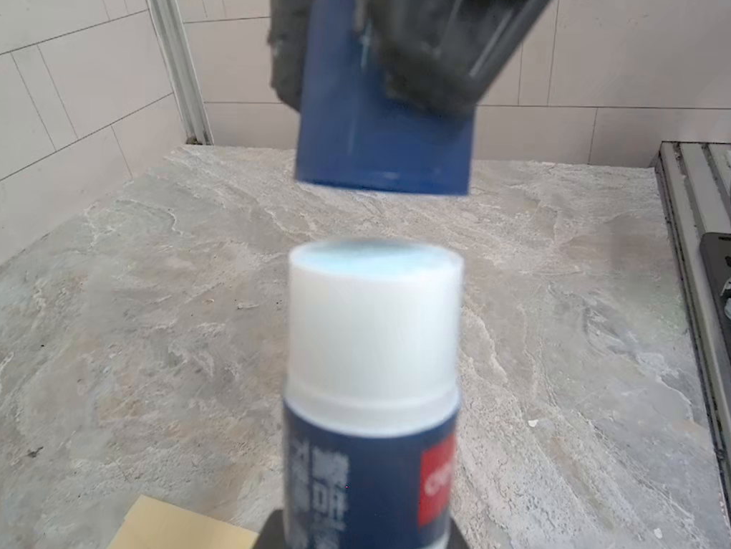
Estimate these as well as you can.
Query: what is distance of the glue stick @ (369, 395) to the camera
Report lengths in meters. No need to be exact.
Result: Approximately 0.06 m.
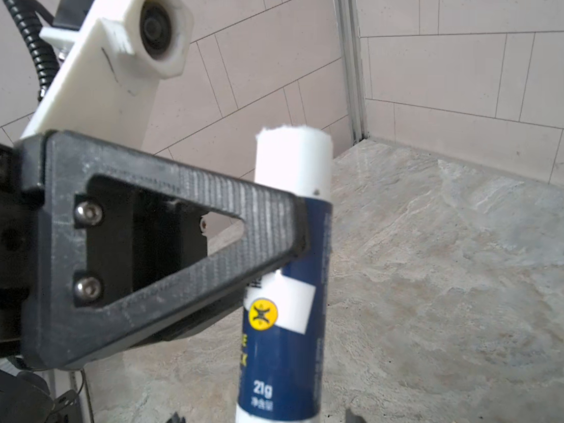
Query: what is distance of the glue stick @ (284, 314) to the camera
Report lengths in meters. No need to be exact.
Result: Approximately 0.09 m.
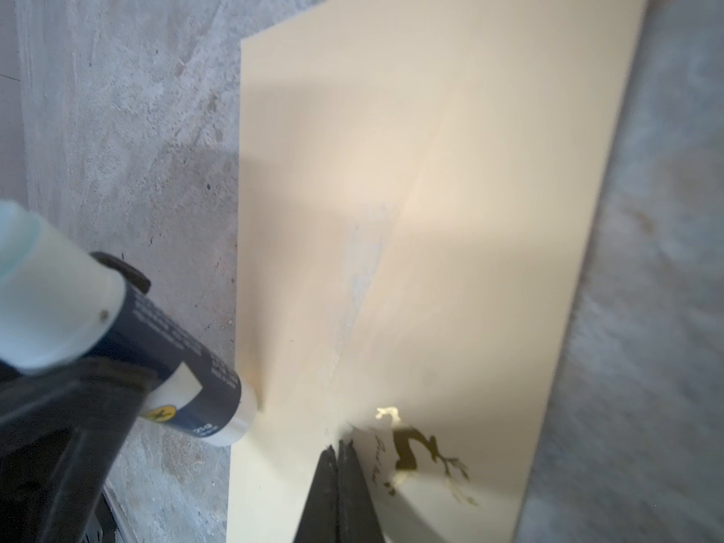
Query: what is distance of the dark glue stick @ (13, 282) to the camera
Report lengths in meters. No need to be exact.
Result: Approximately 0.04 m.
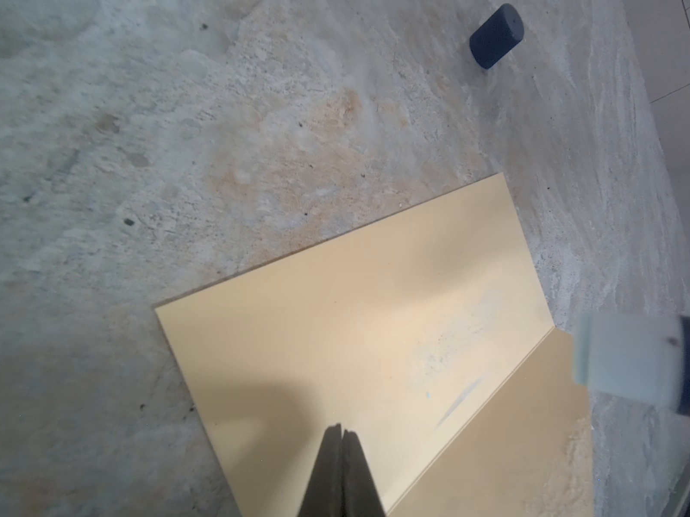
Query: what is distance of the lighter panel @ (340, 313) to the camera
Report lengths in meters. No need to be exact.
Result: Approximately 0.12 m.
